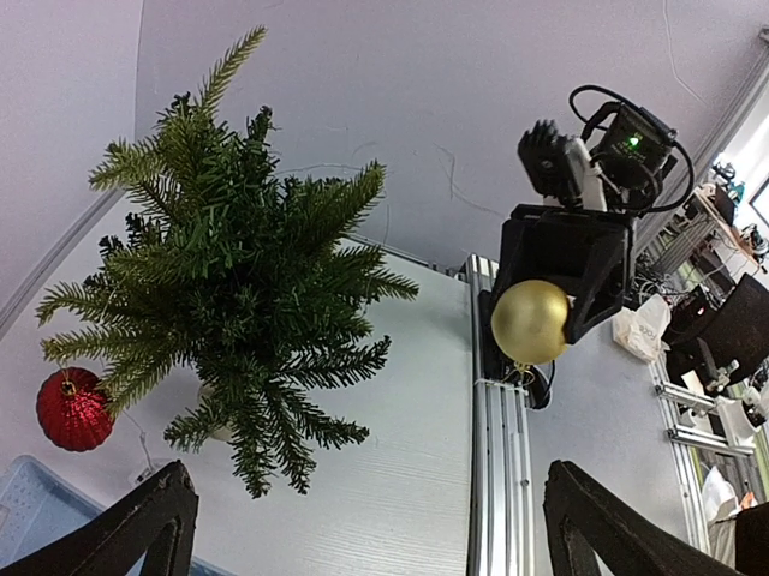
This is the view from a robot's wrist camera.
From the camera's view, the space between the gold bauble seen at column 530, row 315 and the red bauble seen at column 76, row 420 lies on which side of the gold bauble seen at column 530, row 315, right or left?
Left.

Sliding the red bauble seen at column 76, row 420 straight sideways in the image until it meets the gold bauble seen at column 530, row 315, which direction would it travel: right or left?
Right.

If you slide a sheet of paper up over the printed photo from its bottom edge, which of the red bauble seen at column 76, row 420 or the gold bauble seen at column 530, row 315 gets hidden first?
The red bauble.

